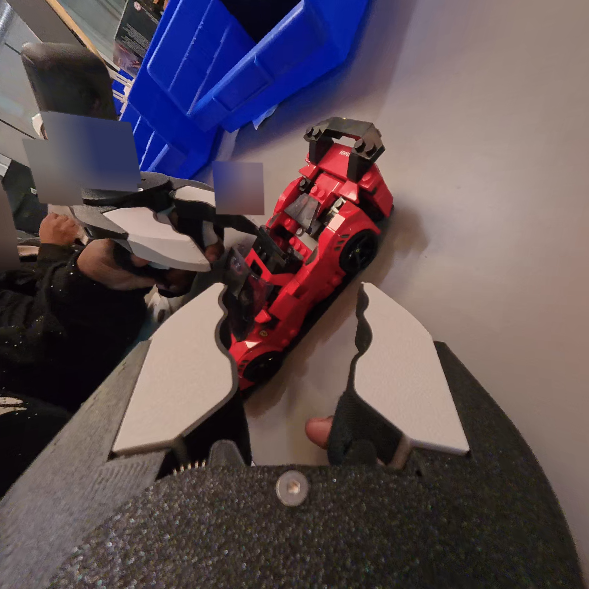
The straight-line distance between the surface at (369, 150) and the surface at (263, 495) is 0.128 m.
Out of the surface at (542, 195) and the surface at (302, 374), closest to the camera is the surface at (542, 195).
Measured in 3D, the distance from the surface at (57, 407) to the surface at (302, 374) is 0.296 m.
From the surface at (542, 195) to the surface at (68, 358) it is 0.412 m.
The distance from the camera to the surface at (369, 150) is 0.119 m.
